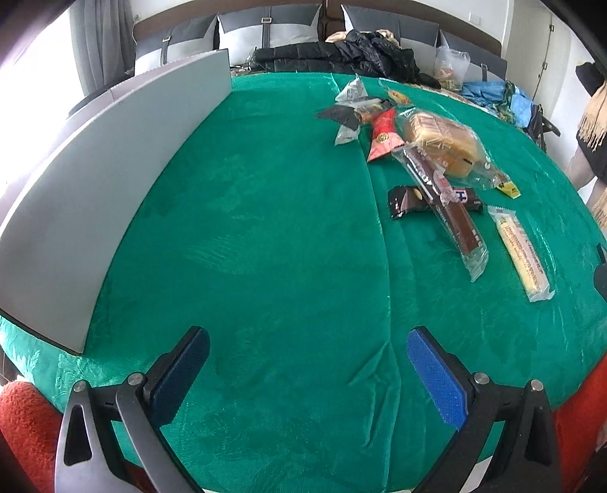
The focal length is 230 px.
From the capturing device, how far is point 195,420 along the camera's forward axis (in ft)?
0.312

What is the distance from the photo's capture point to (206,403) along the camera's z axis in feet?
0.333

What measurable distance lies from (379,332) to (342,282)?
3.9 centimetres

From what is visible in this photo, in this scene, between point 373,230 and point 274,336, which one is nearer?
point 274,336

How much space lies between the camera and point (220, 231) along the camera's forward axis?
165 millimetres

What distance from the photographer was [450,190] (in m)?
0.152

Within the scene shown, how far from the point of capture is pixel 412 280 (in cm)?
14.4

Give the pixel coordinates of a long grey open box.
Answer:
(109, 159)

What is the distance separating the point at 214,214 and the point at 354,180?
12.4 centimetres

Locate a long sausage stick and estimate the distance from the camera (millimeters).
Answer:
(447, 212), 151 millimeters

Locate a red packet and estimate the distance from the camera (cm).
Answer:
[384, 134], 20.7 cm

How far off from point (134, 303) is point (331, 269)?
5.49 inches

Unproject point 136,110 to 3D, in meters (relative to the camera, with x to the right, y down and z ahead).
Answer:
(-0.156, -0.138, 0.138)

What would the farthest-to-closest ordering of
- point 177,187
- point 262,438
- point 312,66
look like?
point 312,66
point 177,187
point 262,438

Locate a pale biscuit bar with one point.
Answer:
(521, 253)

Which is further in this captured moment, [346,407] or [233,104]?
[233,104]

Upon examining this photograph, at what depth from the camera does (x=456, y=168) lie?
0.189 meters

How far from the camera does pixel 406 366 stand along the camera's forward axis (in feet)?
0.374

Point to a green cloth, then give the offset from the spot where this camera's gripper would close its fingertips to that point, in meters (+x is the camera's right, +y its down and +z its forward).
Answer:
(266, 247), offset (-0.027, -0.044, 0.027)

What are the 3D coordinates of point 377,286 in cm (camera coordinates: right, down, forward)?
(4.5, 1.6, 14.1)

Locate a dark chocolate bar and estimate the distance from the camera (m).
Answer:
[401, 199], 0.173 m

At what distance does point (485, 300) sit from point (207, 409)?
0.195 metres

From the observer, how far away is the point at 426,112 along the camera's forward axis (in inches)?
8.20
